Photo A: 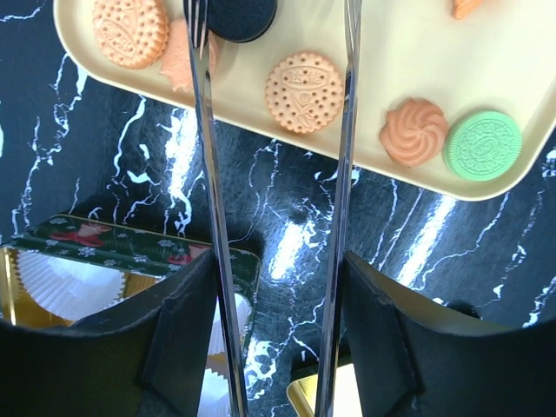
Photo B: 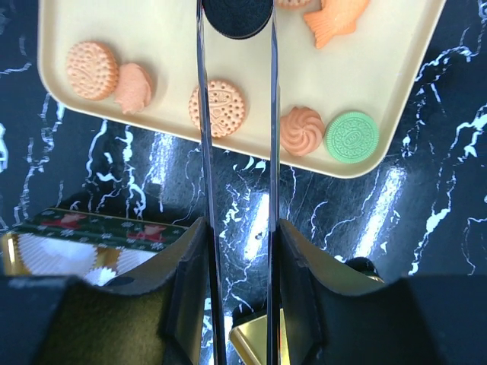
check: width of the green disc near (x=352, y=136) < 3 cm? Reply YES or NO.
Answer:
NO.
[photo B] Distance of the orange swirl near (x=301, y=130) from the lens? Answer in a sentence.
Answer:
It's 25.0 cm away.
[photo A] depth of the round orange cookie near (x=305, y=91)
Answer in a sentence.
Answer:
I'd estimate 20.6 cm.
